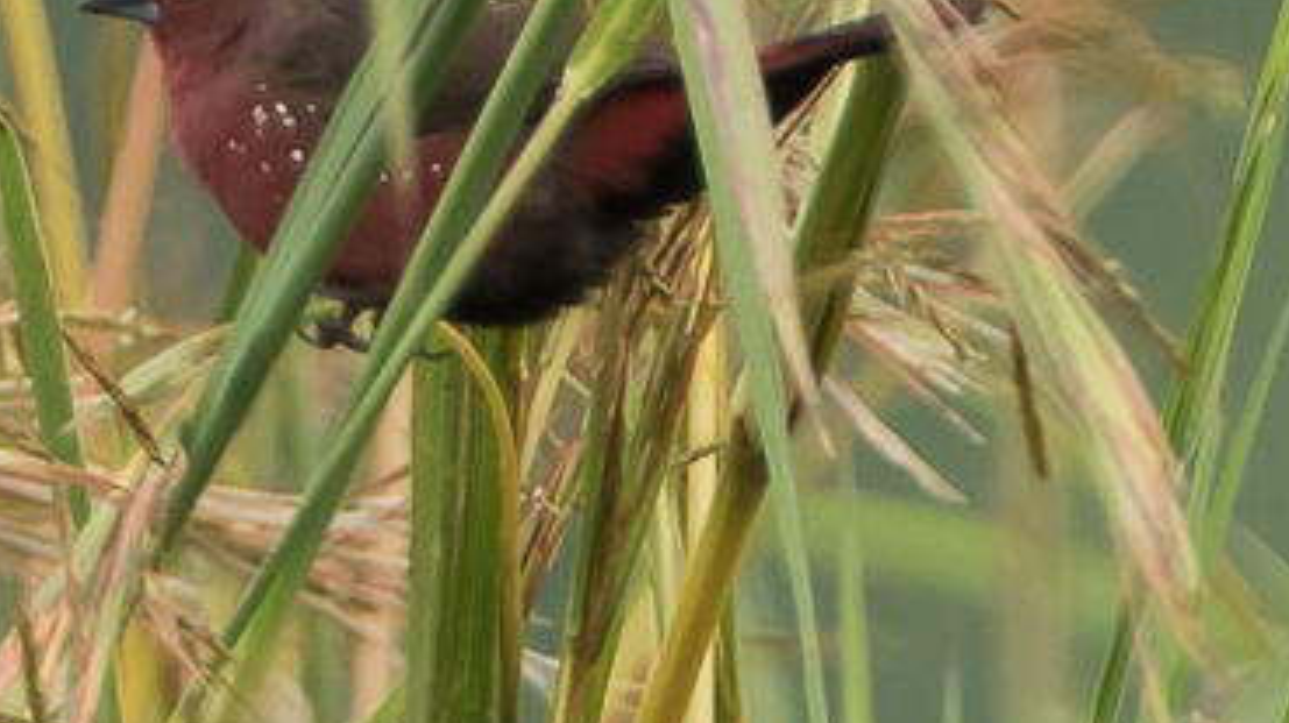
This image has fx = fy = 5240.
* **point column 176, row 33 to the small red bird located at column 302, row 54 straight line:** 2.5 cm
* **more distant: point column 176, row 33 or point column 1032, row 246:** point column 176, row 33
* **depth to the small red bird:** 63.9 cm
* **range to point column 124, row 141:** 66.7 cm
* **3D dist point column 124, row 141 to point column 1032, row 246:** 30.4 cm
